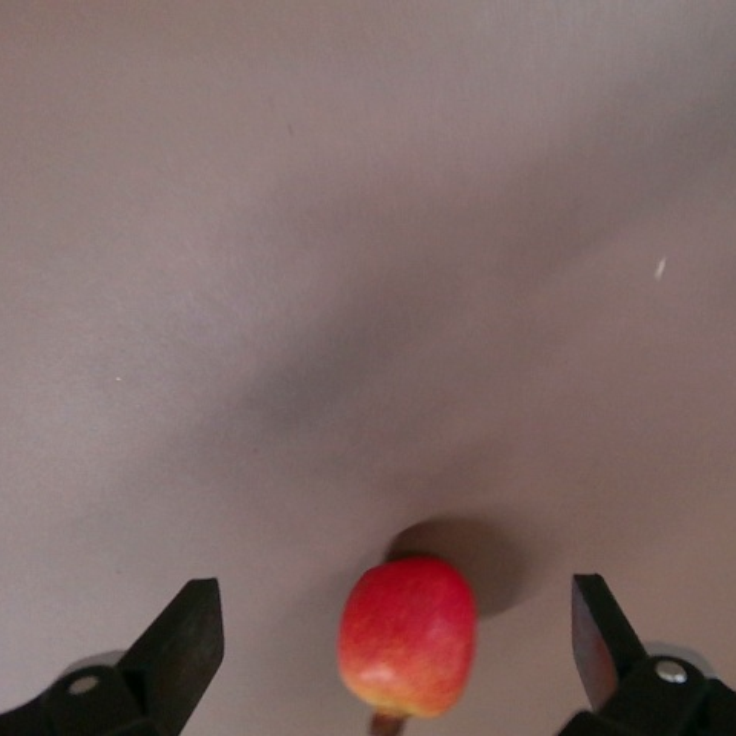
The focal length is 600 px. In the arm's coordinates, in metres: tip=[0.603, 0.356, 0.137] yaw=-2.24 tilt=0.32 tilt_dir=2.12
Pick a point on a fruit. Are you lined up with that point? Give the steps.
Fruit: pixel (407, 640)
Spot straight below the gripper: (442, 378)
Error right in the picture ≈ -0.013 m
Error up in the picture ≈ -0.117 m
Picture right, in the arm's axes = (cos(yaw), sin(yaw)) = (cos(-2.24), sin(-2.24)) = (-0.620, -0.784)
Picture up, in the arm's axes = (-sin(yaw), cos(yaw)) = (0.784, -0.620)
Move = error right × picture right + error up × picture up = -0.013 × (-0.620, -0.784) + (-0.117) × (0.784, -0.620) = (-0.084, 0.083) m
Goal = tip + move = (0.603, 0.356) + (-0.084, 0.083) = (0.519, 0.439) m
Length of the move = √((-0.084)² + 0.083²) = 0.118 m
Lined up (within 0.02 m)? 0.118 ≥ 0.02, so no
